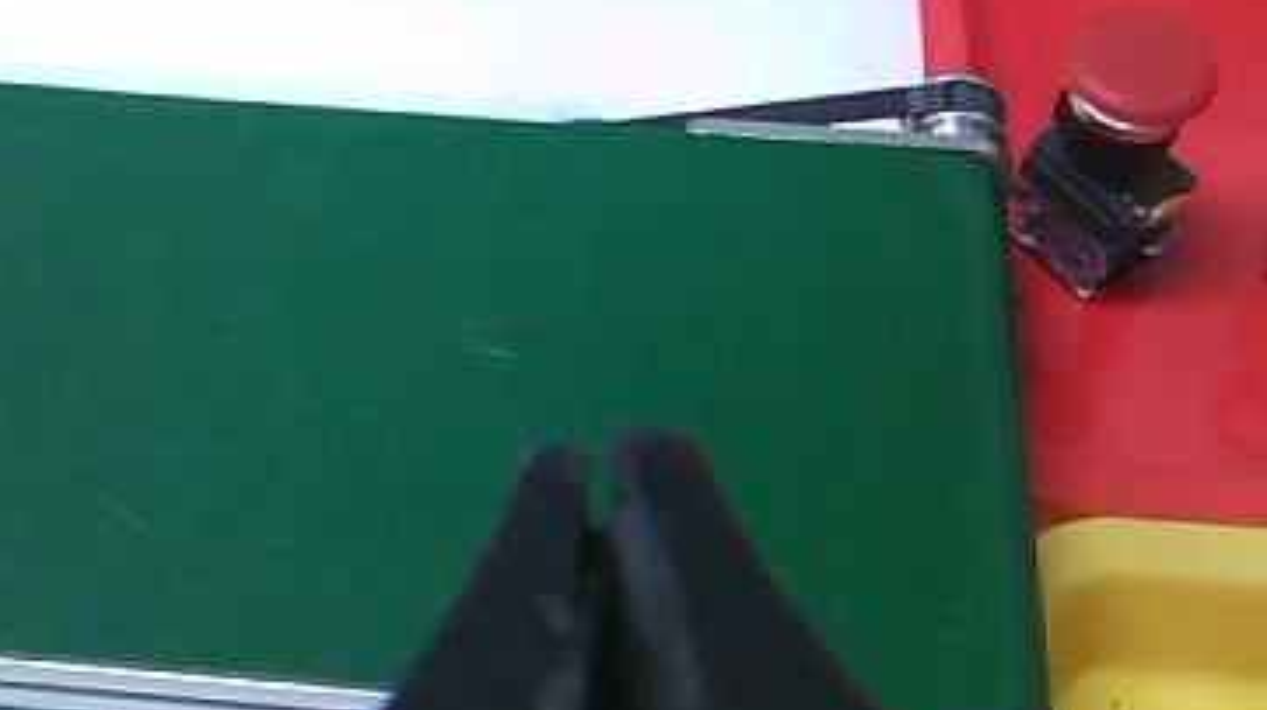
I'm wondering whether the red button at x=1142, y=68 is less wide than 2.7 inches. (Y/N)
Y
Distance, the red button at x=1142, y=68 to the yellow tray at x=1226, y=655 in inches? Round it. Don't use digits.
Five inches
